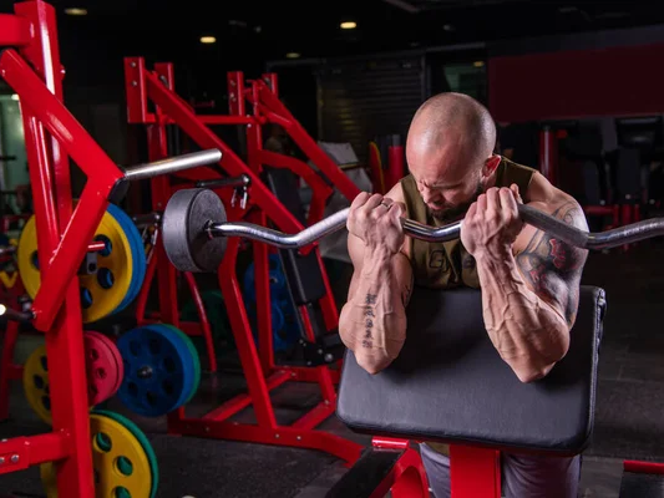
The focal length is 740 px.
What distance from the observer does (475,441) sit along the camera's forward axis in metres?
0.93

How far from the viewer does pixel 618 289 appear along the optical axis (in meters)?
4.77

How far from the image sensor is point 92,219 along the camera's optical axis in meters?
1.46

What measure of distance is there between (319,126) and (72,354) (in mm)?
8242

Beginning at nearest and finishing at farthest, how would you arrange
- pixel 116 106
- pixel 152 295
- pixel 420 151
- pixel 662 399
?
pixel 420 151 < pixel 662 399 < pixel 152 295 < pixel 116 106

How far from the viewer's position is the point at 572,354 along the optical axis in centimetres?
90

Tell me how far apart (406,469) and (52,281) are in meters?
0.81

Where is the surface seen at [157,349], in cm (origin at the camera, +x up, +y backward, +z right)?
(-32, -235, -55)

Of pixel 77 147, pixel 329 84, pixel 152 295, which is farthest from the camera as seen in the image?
pixel 329 84

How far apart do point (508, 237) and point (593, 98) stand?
8147mm

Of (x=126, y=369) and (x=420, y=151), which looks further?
(x=126, y=369)

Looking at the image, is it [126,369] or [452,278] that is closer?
[452,278]

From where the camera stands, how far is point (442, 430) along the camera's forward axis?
937 mm

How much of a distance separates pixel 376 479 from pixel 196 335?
220 cm

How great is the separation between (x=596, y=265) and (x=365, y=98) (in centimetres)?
428

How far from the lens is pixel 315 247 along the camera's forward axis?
105 inches

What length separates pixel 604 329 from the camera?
3773 millimetres

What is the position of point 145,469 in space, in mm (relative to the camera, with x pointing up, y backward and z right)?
(-528, -1779, -447)

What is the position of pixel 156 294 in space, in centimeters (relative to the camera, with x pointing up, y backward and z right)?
(-32, -528, -125)

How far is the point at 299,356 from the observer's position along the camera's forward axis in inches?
136

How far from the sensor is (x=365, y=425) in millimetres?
989

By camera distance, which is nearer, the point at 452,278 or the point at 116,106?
the point at 452,278

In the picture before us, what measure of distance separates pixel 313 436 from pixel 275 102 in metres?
1.32
